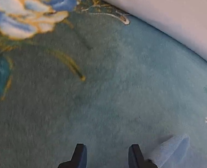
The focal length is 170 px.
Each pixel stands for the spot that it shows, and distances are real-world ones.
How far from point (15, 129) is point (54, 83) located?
0.06m

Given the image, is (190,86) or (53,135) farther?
(190,86)

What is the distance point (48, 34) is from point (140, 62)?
5.25 inches

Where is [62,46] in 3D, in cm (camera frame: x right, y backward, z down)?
(-5.1, -20.6, -4.8)

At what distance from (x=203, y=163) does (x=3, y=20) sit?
34.4 cm

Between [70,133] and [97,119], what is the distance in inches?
1.25

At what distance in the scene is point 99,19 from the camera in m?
0.26

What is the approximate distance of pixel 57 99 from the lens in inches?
6.46

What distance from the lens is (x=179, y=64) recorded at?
0.28 meters

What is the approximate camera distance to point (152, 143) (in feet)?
0.56

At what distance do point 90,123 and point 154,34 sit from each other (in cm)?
21.8

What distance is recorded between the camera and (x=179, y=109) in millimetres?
218

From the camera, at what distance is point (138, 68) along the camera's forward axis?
231 millimetres

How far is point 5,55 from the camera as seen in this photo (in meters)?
0.17

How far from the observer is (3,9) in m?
0.21

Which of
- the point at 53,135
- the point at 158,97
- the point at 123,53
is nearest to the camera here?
the point at 53,135

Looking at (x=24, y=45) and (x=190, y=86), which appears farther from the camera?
(x=190, y=86)

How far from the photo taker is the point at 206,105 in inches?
9.81

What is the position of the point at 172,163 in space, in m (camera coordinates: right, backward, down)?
(0.079, -0.165, 0.088)

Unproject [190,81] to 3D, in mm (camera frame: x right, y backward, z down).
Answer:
(149, -264, -8)

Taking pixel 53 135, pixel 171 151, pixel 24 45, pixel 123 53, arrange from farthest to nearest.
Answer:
pixel 123 53, pixel 24 45, pixel 171 151, pixel 53 135

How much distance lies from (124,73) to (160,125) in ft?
0.26
